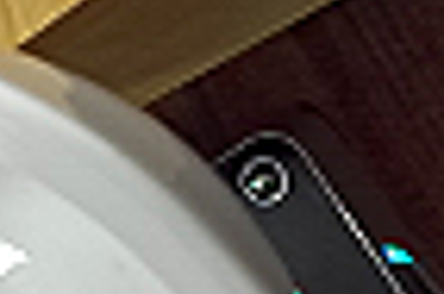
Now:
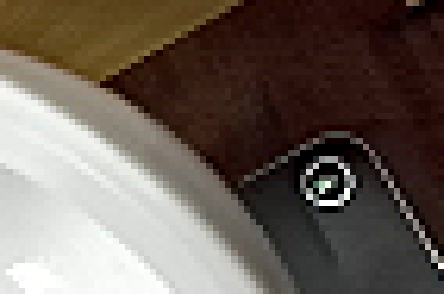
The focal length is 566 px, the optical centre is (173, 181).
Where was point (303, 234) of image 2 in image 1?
hidden
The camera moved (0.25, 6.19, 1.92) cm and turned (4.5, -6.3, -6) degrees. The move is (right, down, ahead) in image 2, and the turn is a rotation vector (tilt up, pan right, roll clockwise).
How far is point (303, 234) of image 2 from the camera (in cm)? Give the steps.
Match in image 1: hidden, so can't triangulate
Depth by eye ~ 62.8 cm
